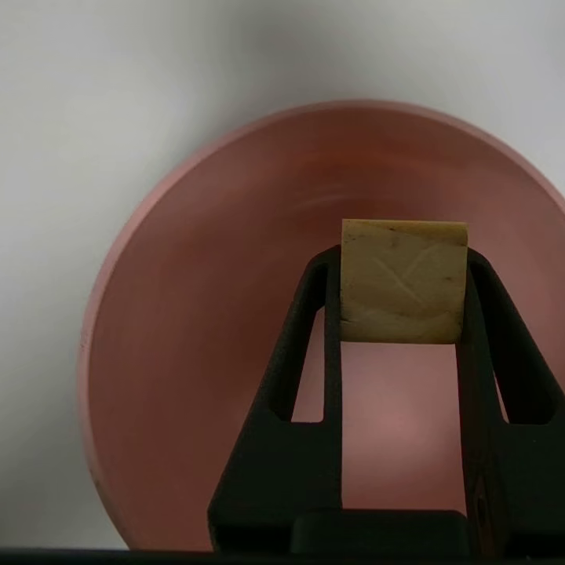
To reach the large round matte pink bowl located at (195, 314), which way would the small light-tan wooden cube located at (402, 283) need to slide across the image, right or left?
left
If the fingers spread to 2 inches, is the small light-tan wooden cube located at (402, 283) too wide for them? (Y/N)
N
The small light-tan wooden cube located at (402, 283) is the goal; which way does the large round matte pink bowl located at (195, 314) move relative to the camera: farther or closer?
closer
